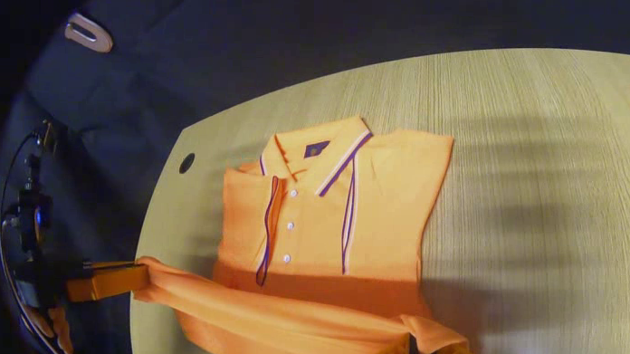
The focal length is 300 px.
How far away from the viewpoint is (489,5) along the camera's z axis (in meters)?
0.267

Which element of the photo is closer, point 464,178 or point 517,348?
point 517,348

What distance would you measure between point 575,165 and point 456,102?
173mm

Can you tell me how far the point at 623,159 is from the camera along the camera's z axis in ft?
0.575

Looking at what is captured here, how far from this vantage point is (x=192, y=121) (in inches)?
26.80

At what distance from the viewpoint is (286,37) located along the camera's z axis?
411 mm

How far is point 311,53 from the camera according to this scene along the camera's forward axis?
44.4cm

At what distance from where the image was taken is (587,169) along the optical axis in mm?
196

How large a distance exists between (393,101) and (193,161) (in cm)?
42.0

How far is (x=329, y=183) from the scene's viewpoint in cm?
34.4

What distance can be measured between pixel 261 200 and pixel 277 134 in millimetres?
124

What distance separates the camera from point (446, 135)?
1.004ft

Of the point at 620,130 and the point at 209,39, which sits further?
the point at 209,39

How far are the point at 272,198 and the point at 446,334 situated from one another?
0.911ft

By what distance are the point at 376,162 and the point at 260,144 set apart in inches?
8.89

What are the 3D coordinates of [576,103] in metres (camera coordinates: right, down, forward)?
(0.301, -0.122, 0.239)

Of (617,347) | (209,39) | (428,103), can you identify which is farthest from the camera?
(209,39)

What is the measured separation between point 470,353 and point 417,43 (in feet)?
1.439

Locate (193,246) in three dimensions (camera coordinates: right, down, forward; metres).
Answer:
(-0.208, 0.114, 0.436)

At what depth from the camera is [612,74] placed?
0.738ft

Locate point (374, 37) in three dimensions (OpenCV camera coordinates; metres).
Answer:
(0.068, -0.240, 0.387)

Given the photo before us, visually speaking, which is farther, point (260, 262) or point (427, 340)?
point (260, 262)

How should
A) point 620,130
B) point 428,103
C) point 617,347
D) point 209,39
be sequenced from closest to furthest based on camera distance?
point 617,347, point 620,130, point 428,103, point 209,39
